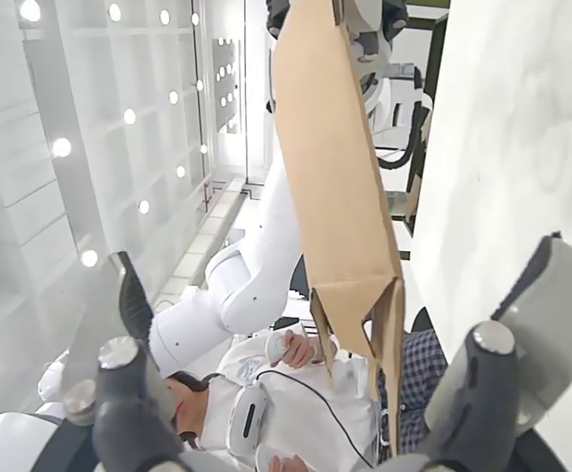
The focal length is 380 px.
Q: From where this photo was taken, how far away is the spot at pixel column 504, row 430? Answer in metres. Digits only.
A: 0.06
Q: Is the spot at pixel column 111, row 93 set back farther from the camera than the spot at pixel column 138, row 310?
A: yes
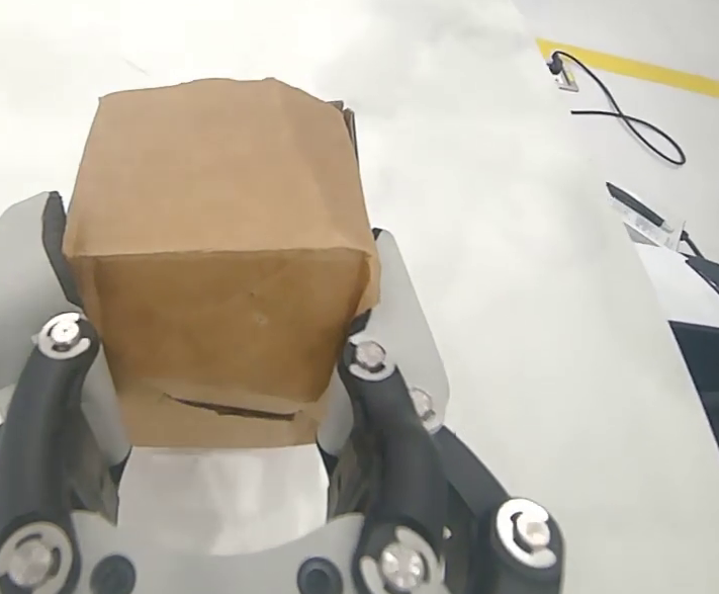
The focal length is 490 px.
Q: From where this photo was taken, how far away is the spot at pixel column 59, row 270? Answer in metres. Digits only.
A: 0.09
Q: Is the spot at pixel column 512, row 77 set back farther from the camera than the spot at pixel column 99, row 69?
A: yes
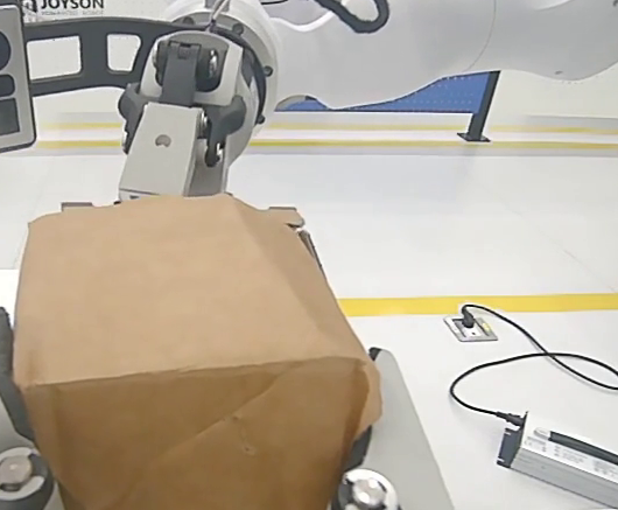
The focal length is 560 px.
Q: From where this photo was taken, how far away is the spot at pixel column 81, row 9? Answer in metres. Digits only.
A: 2.65
Q: Is the spot at pixel column 533, row 403 set back farther from the camera than the spot at pixel column 318, row 203?
A: no
